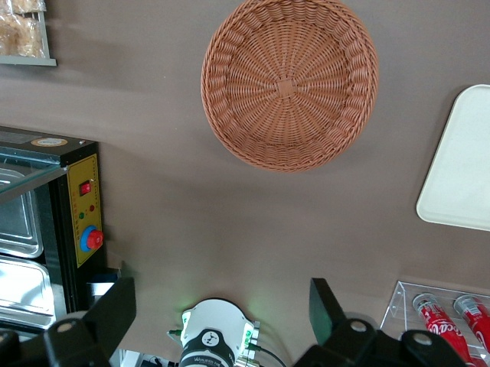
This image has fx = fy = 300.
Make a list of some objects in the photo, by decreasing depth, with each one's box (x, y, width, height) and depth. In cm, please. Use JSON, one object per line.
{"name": "white plastic tray", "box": [381, 281, 109, 83], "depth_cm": 69.6}
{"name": "silver metal tray", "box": [0, 255, 55, 74], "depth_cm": 68.3}
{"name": "silver metal tray", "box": [0, 167, 43, 91], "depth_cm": 61.5}
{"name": "red Coca-Cola bottle", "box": [413, 294, 62, 72], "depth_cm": 59.1}
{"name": "black toaster oven", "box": [0, 127, 106, 207], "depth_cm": 57.4}
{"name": "white plastic tray", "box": [416, 85, 74, 146], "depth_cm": 57.3}
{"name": "gray rack", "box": [0, 11, 57, 56], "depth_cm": 55.4}
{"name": "bread package", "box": [0, 15, 44, 42], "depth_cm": 53.2}
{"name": "round wicker basket", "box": [201, 0, 177, 172], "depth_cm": 53.2}

